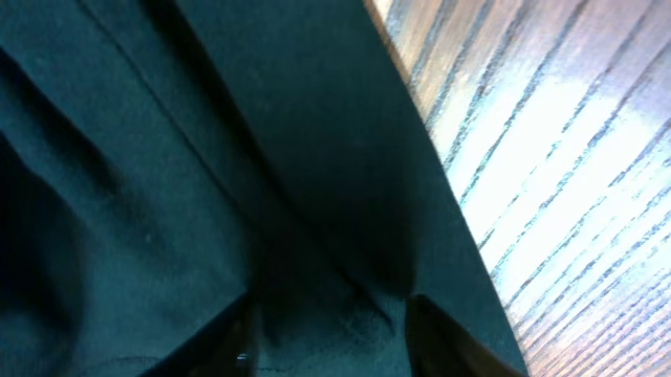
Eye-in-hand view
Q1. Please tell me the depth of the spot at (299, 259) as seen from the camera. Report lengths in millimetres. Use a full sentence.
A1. In camera coordinates, the spot at (299, 259) has a depth of 93 mm.

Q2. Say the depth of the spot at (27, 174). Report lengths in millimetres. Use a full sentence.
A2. In camera coordinates, the spot at (27, 174) has a depth of 83 mm.

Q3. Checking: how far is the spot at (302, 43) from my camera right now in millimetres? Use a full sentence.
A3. Looking through the camera, the spot at (302, 43) is about 69 mm away.

